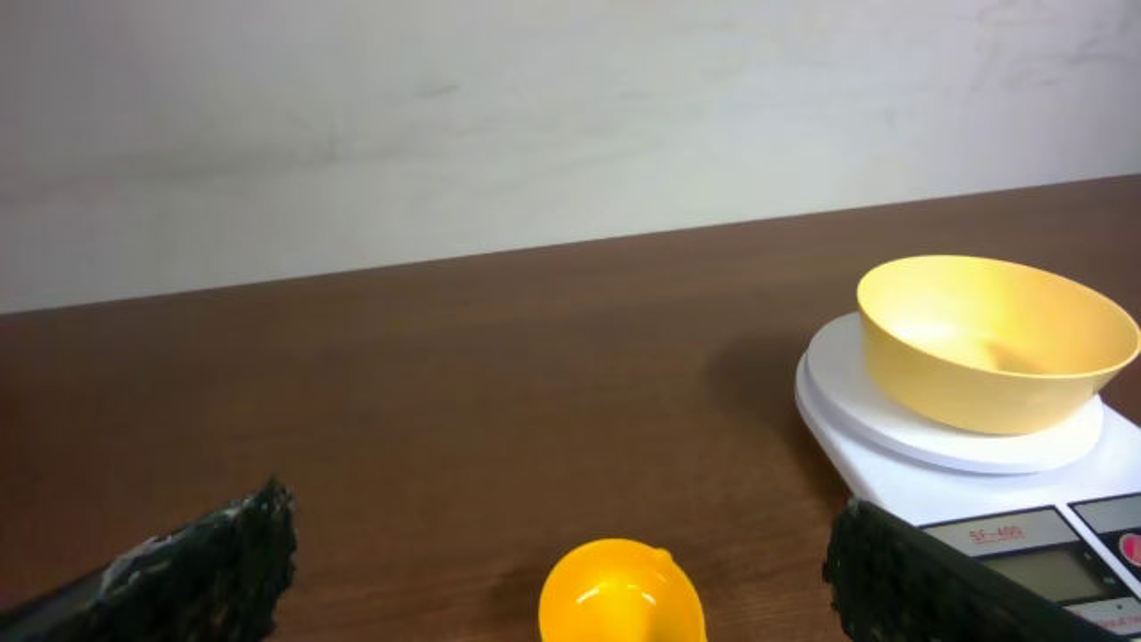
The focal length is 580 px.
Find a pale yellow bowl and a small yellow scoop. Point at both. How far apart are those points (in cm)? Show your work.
Pale yellow bowl: pixel (995, 339), depth: about 33.1 cm
Small yellow scoop: pixel (621, 598), depth: about 24.2 cm
Gap across the image: about 24.8 cm
Depth gap = 33.1 - 24.2 = 8.9 cm
Distance = sqrt(gap across the image^2 + depth gap^2) = sqrt(24.8^2 + 8.9^2) = 26.3 cm
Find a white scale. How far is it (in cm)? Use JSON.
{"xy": [990, 500], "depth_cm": 26.4}
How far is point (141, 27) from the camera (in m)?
0.489
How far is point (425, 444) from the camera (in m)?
0.369
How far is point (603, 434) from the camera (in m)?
0.362
